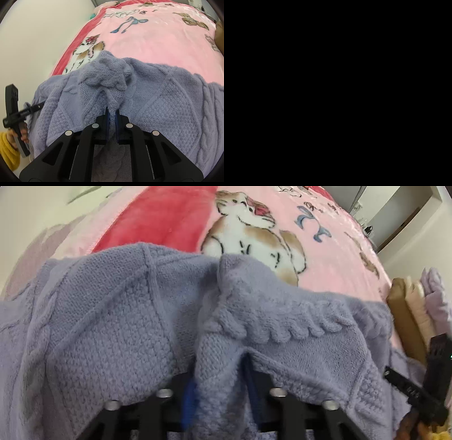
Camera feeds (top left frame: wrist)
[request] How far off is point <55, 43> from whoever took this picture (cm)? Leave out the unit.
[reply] 57.1
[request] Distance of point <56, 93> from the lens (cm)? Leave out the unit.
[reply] 14.9
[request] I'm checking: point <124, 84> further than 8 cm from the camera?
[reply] yes
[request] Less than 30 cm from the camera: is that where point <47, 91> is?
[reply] yes
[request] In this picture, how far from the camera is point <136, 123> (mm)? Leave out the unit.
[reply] 109
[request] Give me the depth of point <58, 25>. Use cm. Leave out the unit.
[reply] 54.2
